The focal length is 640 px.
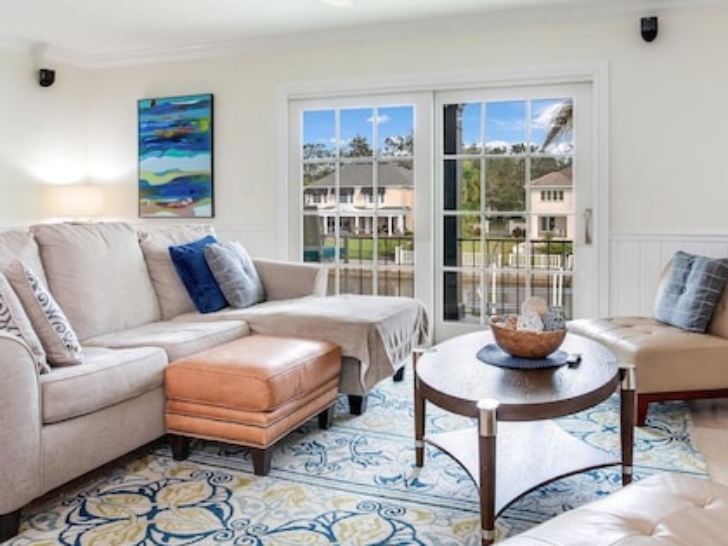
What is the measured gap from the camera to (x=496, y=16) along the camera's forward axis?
413cm

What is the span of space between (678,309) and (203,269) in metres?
2.51

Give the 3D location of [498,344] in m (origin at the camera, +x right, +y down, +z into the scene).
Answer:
(0.52, 0.27, 2.46)

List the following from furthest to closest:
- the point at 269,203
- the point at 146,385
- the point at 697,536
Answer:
the point at 269,203 → the point at 146,385 → the point at 697,536

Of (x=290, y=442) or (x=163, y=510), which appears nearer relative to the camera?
(x=163, y=510)

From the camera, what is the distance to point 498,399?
77.0 inches

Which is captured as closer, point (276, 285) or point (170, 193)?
point (276, 285)

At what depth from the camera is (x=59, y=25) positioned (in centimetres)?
456

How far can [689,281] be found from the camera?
10.6 feet

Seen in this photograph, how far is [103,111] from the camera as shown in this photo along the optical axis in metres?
5.57

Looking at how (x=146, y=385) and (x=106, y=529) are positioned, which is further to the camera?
(x=146, y=385)

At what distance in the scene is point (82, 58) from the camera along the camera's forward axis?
544 centimetres

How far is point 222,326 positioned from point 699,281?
7.78ft

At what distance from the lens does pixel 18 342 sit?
6.94 feet

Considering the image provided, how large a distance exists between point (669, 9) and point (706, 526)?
3.49 meters

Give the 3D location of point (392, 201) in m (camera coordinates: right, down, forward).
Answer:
(0.21, -0.53, 4.69)

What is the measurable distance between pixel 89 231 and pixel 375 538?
211 cm

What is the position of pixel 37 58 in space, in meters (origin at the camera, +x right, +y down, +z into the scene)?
(-2.63, -1.74, 5.18)

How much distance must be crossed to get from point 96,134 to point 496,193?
3.53 meters

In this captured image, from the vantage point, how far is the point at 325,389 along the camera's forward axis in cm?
292

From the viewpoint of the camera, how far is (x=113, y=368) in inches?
96.4

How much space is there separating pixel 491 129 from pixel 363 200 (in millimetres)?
1093

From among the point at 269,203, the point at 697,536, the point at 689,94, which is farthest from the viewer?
the point at 269,203
